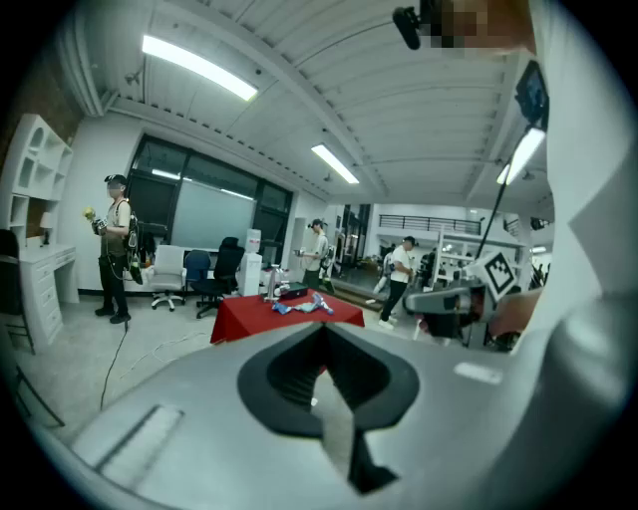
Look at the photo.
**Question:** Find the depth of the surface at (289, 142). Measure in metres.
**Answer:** 2.318 m

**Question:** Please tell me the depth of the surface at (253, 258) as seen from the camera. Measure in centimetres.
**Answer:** 270.0 cm

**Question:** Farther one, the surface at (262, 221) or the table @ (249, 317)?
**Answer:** The surface at (262, 221)

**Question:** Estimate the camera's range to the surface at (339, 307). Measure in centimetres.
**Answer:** 107.2 cm

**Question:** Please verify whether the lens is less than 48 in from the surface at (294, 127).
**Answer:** No

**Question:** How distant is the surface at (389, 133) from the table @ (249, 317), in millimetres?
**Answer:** 2566 mm

